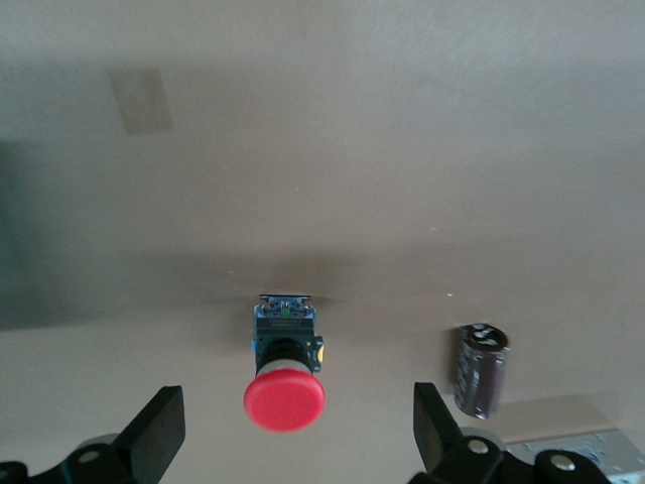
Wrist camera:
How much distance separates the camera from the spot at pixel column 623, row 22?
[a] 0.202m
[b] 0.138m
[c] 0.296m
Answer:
[a]
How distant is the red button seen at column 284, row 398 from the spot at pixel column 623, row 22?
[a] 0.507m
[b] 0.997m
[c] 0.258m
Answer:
[c]
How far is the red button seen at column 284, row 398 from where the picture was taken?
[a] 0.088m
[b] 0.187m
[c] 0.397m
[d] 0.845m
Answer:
[b]
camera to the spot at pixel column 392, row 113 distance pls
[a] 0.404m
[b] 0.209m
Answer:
[b]
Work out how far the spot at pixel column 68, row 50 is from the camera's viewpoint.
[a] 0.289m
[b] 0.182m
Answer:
[b]
